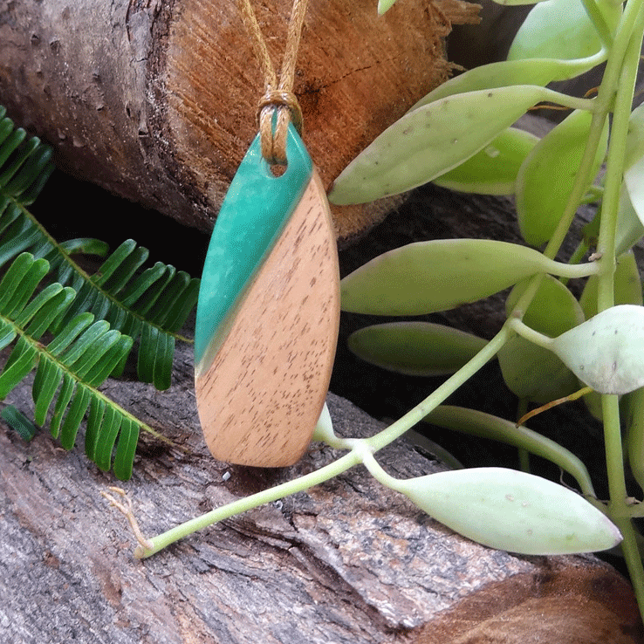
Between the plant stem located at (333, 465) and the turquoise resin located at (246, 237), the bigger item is the plant stem.
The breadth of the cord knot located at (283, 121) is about 0.6 cm.
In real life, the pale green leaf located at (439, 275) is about 3.4 cm long.
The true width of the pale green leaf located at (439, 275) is 1.1 cm.
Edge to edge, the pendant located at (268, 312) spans 2.0 cm.
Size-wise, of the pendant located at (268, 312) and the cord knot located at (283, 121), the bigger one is the pendant.
